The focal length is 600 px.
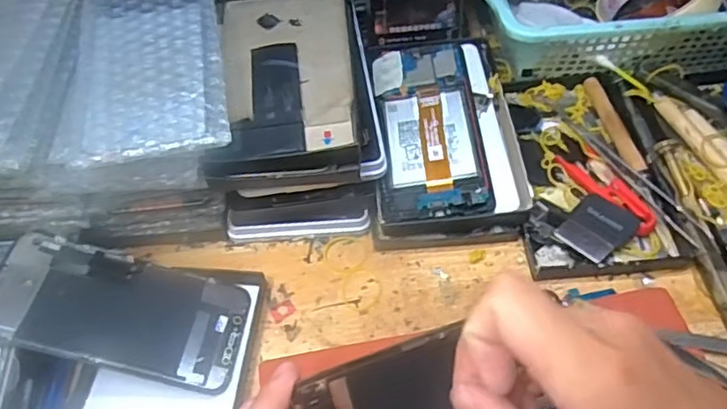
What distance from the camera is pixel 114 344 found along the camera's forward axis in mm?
339

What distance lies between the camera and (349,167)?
375 millimetres

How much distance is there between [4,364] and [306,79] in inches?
9.68

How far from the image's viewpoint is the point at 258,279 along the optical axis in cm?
38.8

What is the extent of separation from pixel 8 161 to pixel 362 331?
8.88 inches

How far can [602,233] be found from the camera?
39.0 centimetres

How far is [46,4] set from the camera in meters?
0.369

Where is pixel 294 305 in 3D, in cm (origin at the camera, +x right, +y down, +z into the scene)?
(-4.5, 6.6, 38.7)

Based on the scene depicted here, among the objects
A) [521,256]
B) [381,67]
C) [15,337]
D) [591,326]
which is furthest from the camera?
[381,67]

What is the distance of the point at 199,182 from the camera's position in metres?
0.362

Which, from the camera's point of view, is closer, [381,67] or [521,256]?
[521,256]

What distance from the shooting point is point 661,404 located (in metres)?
0.203

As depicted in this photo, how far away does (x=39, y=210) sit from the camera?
369mm

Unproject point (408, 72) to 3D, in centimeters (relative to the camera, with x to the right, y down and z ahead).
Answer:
(3.5, -10.2, 45.8)

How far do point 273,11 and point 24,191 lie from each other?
0.213m

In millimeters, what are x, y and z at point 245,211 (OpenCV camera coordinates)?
(-81, 5, 405)

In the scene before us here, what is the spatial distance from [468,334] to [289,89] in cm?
22.7

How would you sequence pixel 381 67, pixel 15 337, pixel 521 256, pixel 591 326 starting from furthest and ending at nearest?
pixel 381 67
pixel 521 256
pixel 15 337
pixel 591 326

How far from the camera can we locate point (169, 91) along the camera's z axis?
0.350 metres

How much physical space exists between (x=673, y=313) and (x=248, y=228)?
274 millimetres

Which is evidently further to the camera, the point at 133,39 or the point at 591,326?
the point at 133,39

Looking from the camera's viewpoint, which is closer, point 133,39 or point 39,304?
point 39,304

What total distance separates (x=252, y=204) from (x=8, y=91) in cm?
15.9
